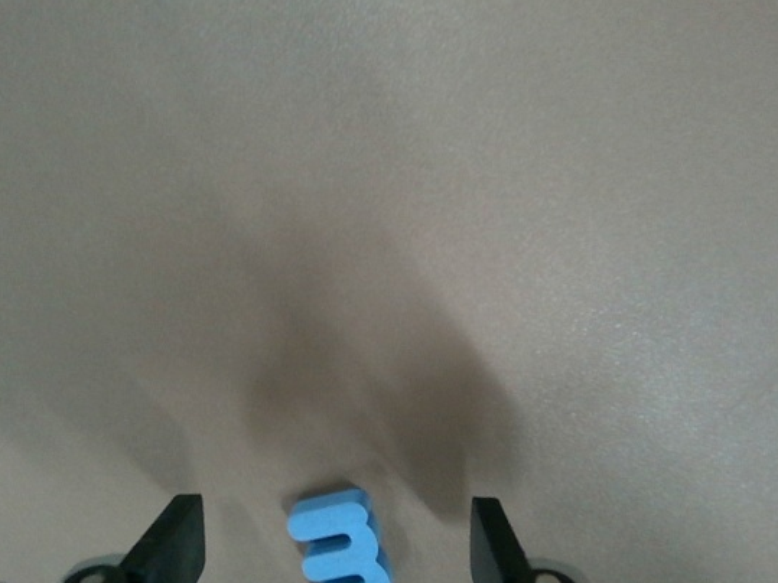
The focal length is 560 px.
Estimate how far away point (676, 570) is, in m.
0.159
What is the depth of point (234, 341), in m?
0.155
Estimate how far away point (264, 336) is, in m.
0.154
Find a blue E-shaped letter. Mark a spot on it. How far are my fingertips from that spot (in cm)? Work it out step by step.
Where the fingertips would meet: at (336, 538), depth ≈ 16.4 cm
Blue E-shaped letter: at (339, 553), depth ≈ 15.9 cm
Ahead = object depth - fingertip depth = 15.9 - 16.4 = -0.5 cm
Right of the fingertips ≈ 0.1 cm
Down from the fingertips ≈ 0.3 cm
Straight-line distance = sqrt(ahead^2 + right^2 + down^2) = sqrt((-0.5)^2 + 0.1^2 + 0.3^2) = 0.6 cm
